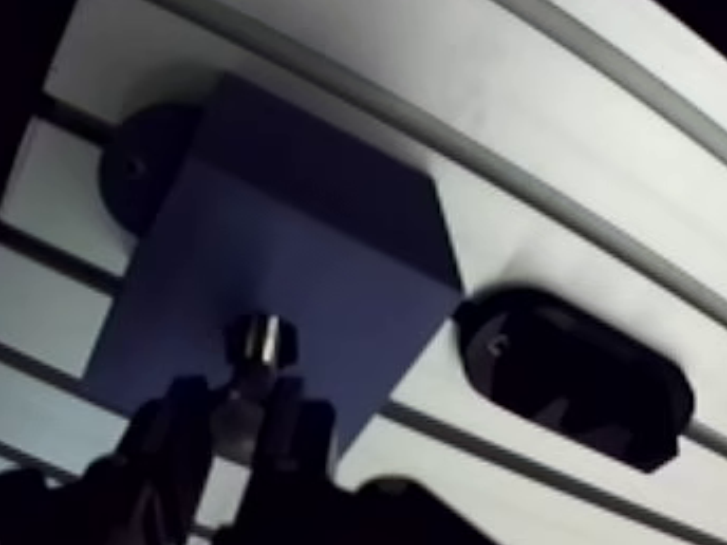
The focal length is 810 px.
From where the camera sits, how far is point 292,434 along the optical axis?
0.497 feet

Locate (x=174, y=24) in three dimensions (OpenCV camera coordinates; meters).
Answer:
(-0.056, -0.075, 0.230)

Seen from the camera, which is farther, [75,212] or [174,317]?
[75,212]

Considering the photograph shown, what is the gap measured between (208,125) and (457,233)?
0.342 feet

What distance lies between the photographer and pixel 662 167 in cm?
25.7

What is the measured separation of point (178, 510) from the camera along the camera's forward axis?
5.60 inches

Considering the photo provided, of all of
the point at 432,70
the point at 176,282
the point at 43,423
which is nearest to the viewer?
the point at 176,282

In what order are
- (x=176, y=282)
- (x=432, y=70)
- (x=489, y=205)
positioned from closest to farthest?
(x=176, y=282) → (x=432, y=70) → (x=489, y=205)

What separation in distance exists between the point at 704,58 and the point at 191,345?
180 millimetres

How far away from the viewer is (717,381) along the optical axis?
30.4 centimetres

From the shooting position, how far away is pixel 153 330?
0.652 ft

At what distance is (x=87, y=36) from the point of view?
22.9 centimetres

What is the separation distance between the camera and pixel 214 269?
0.627ft

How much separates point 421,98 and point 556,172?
0.051 meters

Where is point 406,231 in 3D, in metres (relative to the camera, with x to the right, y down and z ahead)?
(0.011, -0.011, 0.210)

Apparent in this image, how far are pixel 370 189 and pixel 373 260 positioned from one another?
3.5 centimetres

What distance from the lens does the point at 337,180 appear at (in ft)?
0.698

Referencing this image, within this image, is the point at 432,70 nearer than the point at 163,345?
No

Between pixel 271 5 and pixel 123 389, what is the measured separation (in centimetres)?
11.7

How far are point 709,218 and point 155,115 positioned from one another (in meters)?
0.189

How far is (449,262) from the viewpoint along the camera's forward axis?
207mm

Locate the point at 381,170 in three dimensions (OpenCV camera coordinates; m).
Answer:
(0.005, -0.030, 0.238)

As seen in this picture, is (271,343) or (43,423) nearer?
(271,343)
